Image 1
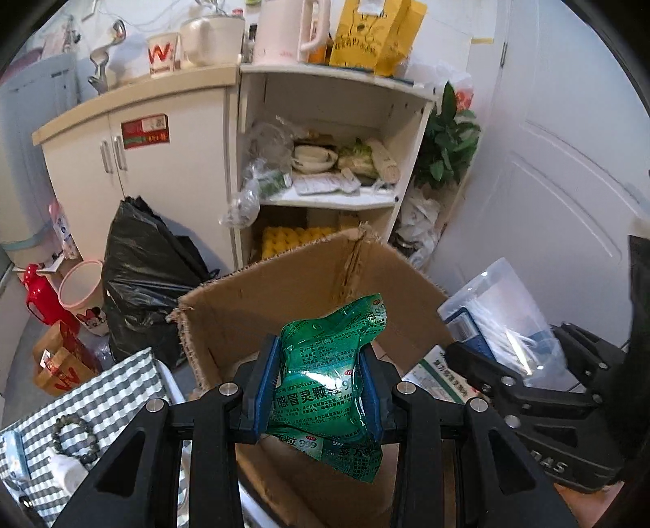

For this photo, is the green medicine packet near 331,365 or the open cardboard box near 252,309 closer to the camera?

green medicine packet

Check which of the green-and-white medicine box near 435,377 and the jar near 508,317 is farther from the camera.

green-and-white medicine box

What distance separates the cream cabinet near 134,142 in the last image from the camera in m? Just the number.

0.446

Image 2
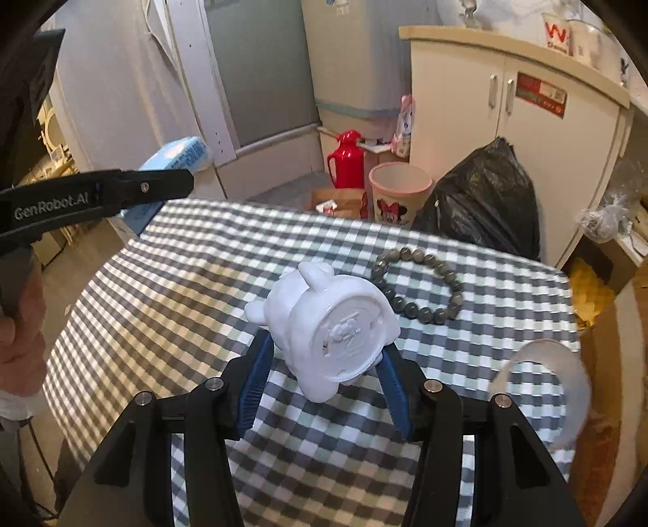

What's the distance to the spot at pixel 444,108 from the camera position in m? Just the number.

0.618

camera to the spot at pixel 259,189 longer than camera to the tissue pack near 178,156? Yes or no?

Yes.

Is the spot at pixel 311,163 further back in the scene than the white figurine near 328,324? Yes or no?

Yes.

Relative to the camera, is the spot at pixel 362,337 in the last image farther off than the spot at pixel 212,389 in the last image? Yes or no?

Yes.

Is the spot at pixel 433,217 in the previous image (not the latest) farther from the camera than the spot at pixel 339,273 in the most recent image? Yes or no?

Yes.

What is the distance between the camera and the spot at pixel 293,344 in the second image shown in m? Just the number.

0.087

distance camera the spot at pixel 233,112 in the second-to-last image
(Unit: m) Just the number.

0.461

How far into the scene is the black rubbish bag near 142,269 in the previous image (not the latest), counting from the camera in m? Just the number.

0.569

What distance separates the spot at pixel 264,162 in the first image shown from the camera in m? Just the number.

0.611

